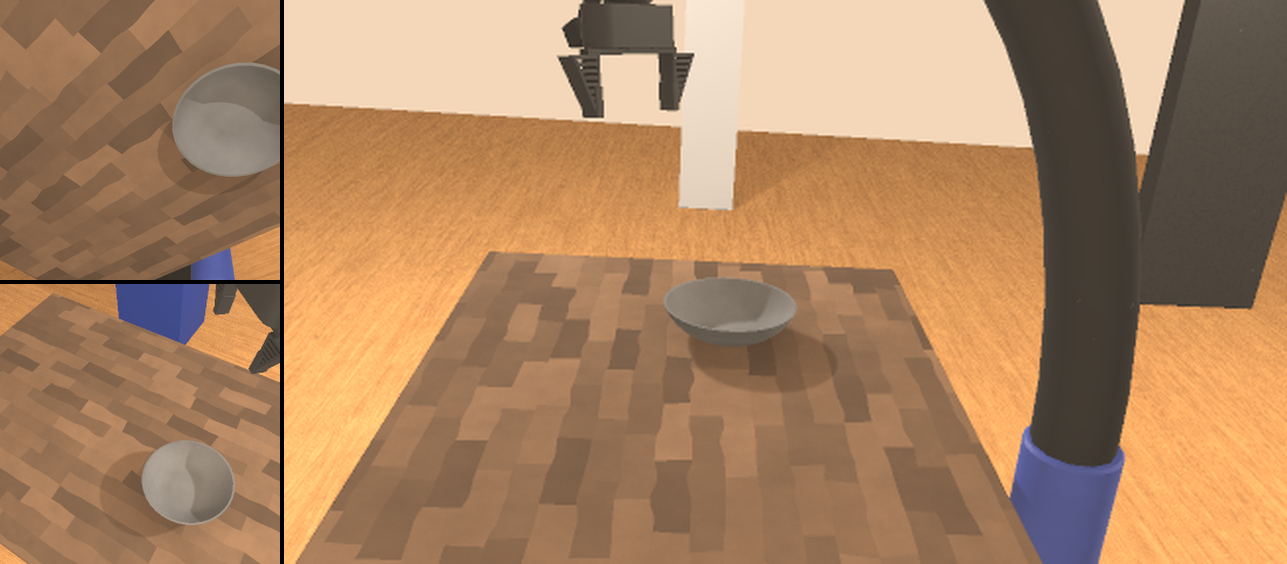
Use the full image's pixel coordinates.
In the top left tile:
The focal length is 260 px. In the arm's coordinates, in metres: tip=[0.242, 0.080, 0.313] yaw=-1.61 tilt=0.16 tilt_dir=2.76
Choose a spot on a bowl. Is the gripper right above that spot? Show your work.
Bowl: pixel (238, 119)
Going straight down, the gripper lands at: (173, 44)
Error right in the picture ≈ 0.083 m
Error up in the picture ≈ -0.087 m
Picture right, in the arm's axes = (cos(yaw), sin(yaw)) = (cos(-1.61), sin(-1.61)) = (-0.039, -0.999)
Picture up, in the arm's axes = (-sin(yaw), cos(yaw)) = (0.999, -0.039)
Move = error right · picture right + error up · picture up = 0.083 · (-0.039, -0.999) + (-0.087) · (0.999, -0.039) = (-0.090, -0.080) m
New position = tip + move = (0.242, 0.080) + (-0.090, -0.080) = (0.152, 0.000) m
Distance to move = √((-0.090)² + (-0.080)²) = 0.120 m
Lined up (within 0.02 m)? 0.120 ≥ 0.02, so no
